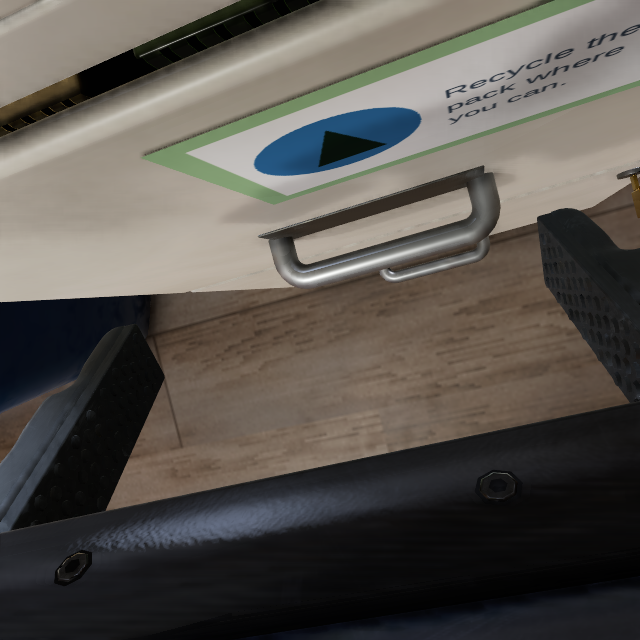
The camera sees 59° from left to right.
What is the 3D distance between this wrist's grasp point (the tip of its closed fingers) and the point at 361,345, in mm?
644

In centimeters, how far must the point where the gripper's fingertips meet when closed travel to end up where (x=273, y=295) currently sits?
67.6

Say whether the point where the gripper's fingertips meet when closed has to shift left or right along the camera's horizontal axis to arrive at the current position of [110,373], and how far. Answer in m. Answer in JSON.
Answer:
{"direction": "left", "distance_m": 0.056}

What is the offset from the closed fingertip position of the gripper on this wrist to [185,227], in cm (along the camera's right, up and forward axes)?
(-5.1, 2.8, 4.3)

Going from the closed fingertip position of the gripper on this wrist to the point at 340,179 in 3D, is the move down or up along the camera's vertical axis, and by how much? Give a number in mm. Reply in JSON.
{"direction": "up", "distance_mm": 41}

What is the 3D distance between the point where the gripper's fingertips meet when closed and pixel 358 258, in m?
0.107

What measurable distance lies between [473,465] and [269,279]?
423 millimetres

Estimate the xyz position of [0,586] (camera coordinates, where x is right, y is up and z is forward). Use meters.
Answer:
(-0.039, -0.032, 0.069)

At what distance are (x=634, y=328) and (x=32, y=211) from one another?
0.134m

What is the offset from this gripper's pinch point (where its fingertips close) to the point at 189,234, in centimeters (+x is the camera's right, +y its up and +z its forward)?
(-5.3, 2.8, 5.6)

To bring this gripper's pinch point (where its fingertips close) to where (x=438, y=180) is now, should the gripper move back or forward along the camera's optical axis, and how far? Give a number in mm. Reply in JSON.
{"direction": "forward", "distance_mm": 72}

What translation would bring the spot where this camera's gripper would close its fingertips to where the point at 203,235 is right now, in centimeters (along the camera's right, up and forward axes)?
(-4.9, 2.8, 6.5)

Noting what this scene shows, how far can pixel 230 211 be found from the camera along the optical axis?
0.629 feet

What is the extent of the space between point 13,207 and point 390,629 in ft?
0.410

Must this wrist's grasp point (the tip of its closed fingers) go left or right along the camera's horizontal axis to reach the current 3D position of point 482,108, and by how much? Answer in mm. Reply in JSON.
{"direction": "right", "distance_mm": 38}

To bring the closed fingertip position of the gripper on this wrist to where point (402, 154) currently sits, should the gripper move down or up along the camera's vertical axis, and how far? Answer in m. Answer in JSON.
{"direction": "up", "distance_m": 0.046}

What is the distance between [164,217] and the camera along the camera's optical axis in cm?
17.7

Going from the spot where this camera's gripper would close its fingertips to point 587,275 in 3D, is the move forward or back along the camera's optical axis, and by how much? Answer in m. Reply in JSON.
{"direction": "back", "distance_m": 0.043}

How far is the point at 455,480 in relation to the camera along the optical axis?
0.202 ft

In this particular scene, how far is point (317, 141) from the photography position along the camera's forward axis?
0.138 m
